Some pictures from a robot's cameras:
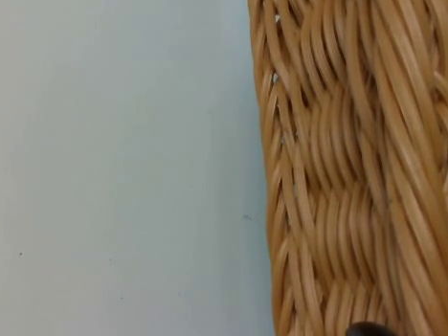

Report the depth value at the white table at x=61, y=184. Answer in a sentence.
The white table at x=61, y=184 is at a depth of 0.285 meters.
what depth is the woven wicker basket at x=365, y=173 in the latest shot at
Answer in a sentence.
Along the camera's viewing axis, the woven wicker basket at x=365, y=173 in the latest shot is 0.137 meters out.
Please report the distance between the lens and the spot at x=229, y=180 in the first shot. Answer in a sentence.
The depth at the spot at x=229, y=180 in the first shot is 0.360 meters.
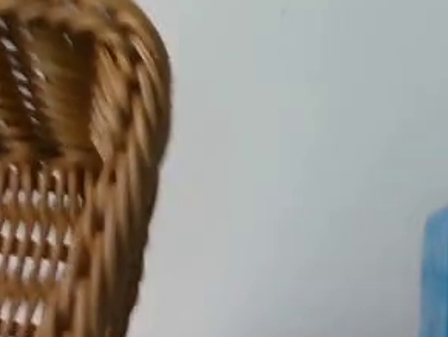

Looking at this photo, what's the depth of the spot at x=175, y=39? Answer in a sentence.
From the viewpoint of this photo, the spot at x=175, y=39 is 0.504 meters away.
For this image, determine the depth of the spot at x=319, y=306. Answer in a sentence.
The camera's distance to the spot at x=319, y=306 comes out to 0.414 meters.
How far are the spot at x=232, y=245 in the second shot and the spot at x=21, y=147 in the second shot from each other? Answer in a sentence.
The distance separating the spot at x=232, y=245 in the second shot and the spot at x=21, y=147 in the second shot is roughly 0.127 meters.
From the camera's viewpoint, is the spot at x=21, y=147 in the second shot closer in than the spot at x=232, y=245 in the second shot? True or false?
True
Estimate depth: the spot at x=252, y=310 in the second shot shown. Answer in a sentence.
Seen from the camera, the spot at x=252, y=310 in the second shot shown lies at a depth of 0.422 meters.
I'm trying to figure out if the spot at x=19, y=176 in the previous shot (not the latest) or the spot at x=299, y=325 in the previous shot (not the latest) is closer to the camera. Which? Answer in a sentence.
Of the spot at x=19, y=176 in the previous shot (not the latest) and the spot at x=299, y=325 in the previous shot (not the latest), nearest the camera position is the spot at x=299, y=325 in the previous shot (not the latest).
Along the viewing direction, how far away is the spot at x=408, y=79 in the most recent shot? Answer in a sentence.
The camera is separated from the spot at x=408, y=79 in the most recent shot by 0.453 meters.
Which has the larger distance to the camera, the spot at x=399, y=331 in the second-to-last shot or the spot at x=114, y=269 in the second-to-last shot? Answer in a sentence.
Of the spot at x=399, y=331 in the second-to-last shot and the spot at x=114, y=269 in the second-to-last shot, the camera is farther from the spot at x=114, y=269 in the second-to-last shot.
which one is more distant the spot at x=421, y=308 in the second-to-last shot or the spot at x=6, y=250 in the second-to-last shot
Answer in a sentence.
Comparing the spot at x=421, y=308 in the second-to-last shot with the spot at x=6, y=250 in the second-to-last shot, the object at greater depth is the spot at x=6, y=250 in the second-to-last shot.
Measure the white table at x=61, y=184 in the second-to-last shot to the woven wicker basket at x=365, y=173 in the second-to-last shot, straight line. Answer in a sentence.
The white table at x=61, y=184 in the second-to-last shot and the woven wicker basket at x=365, y=173 in the second-to-last shot sit about 0.185 meters from each other.
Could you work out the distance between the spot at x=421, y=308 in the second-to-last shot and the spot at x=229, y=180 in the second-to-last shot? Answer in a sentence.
Measured point to point, the spot at x=421, y=308 in the second-to-last shot and the spot at x=229, y=180 in the second-to-last shot are 0.254 meters apart.
